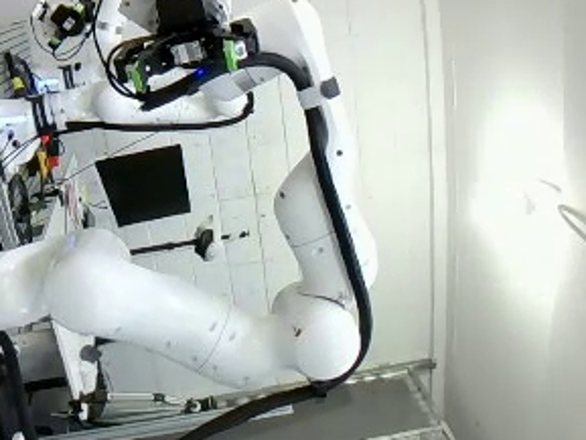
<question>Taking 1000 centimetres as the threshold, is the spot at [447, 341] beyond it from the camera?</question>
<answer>No</answer>
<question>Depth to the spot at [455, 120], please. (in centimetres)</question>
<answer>About 377.6 centimetres</answer>
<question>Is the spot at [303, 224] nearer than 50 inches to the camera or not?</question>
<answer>Yes</answer>
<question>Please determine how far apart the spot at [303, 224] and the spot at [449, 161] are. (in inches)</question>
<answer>About 122.6 inches</answer>
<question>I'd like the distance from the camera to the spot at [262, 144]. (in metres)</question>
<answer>About 3.834 metres</answer>
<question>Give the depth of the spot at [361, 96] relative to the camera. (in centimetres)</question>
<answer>About 385.0 centimetres</answer>
